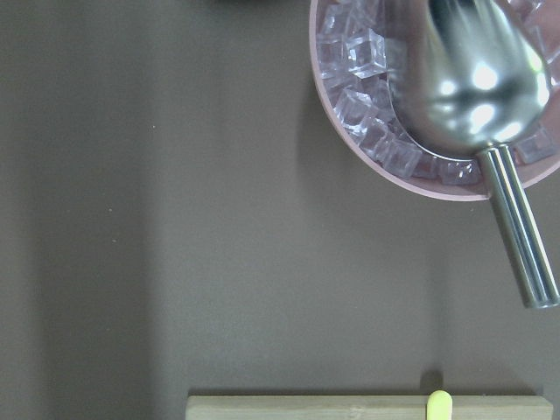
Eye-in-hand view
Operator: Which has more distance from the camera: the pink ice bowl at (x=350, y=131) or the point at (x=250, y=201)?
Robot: The point at (x=250, y=201).
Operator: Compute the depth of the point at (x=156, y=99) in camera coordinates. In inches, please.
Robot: Approximately 12.5 inches.
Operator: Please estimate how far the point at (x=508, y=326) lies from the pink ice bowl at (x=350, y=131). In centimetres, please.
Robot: Approximately 24.6 centimetres.
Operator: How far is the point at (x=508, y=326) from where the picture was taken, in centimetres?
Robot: Approximately 36.8 centimetres.
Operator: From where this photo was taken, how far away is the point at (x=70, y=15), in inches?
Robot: Approximately 12.0 inches.
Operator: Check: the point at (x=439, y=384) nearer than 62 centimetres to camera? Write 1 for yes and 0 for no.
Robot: 1
